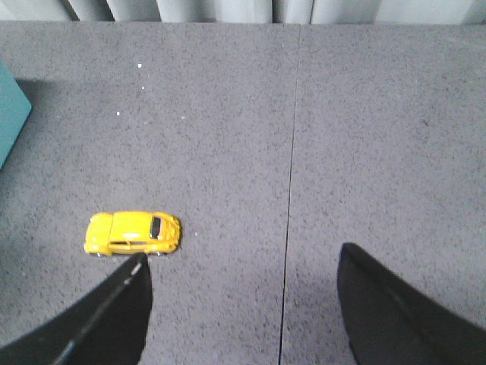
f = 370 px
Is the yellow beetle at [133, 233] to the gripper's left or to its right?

Left

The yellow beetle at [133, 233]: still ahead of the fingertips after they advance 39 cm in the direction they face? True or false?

False

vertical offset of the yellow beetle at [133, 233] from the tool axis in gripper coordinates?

Down: 13.1 cm

